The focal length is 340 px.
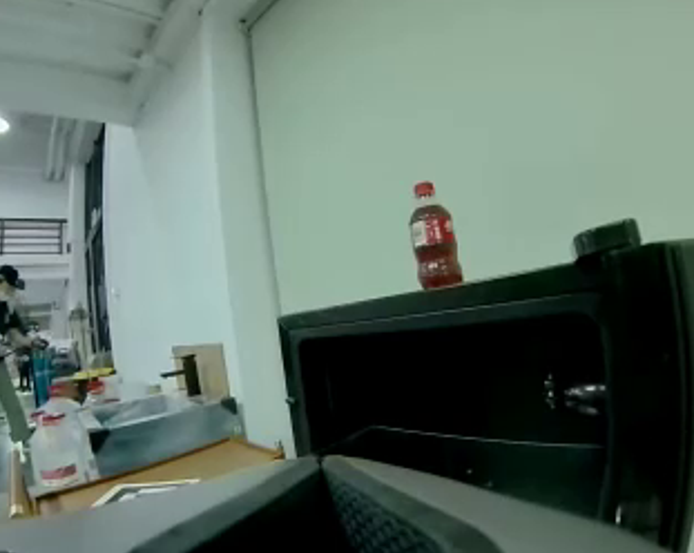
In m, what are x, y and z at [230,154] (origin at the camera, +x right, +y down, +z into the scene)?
(-0.464, -0.500, 1.289)

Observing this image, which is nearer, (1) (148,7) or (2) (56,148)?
(1) (148,7)

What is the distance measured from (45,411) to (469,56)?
239.4cm

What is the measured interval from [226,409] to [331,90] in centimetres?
118.6

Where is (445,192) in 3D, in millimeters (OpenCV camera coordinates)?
(257, -219, 866)

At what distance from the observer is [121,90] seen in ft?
6.357

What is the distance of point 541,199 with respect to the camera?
711 mm

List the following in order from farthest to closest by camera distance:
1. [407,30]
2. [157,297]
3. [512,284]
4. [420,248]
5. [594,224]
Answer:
[157,297], [407,30], [594,224], [420,248], [512,284]

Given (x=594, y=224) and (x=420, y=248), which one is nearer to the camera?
(x=420, y=248)

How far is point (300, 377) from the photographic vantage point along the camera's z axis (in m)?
0.400

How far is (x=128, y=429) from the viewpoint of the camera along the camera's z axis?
2.670 ft

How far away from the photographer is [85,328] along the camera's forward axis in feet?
13.730

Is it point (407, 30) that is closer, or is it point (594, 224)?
point (594, 224)

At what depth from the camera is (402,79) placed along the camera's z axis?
36.84 inches

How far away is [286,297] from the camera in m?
1.266

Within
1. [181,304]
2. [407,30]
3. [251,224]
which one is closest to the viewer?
[407,30]

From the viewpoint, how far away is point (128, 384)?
5.835 feet

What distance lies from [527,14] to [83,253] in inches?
238.83

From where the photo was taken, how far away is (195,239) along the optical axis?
4.453ft

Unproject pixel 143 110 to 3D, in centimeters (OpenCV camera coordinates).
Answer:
(-136.6, -116.4, 196.5)

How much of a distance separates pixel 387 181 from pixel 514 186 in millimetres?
364

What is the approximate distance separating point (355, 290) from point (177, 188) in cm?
107.5

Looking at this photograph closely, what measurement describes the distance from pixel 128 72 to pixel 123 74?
0.144 feet
